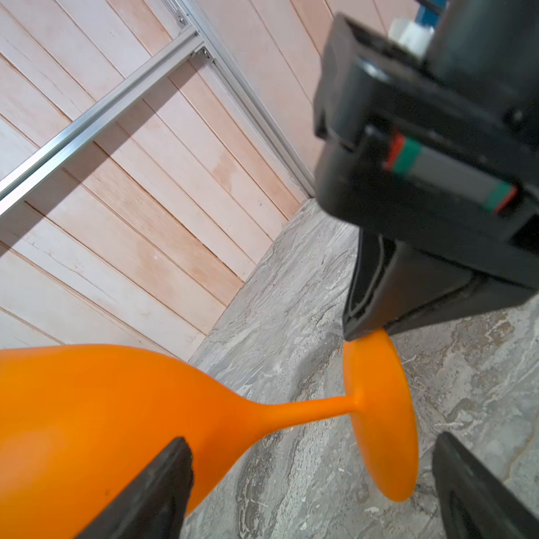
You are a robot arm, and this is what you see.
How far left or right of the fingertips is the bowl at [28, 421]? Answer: 7.9cm to the left.
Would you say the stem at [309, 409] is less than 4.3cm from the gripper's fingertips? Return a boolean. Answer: True
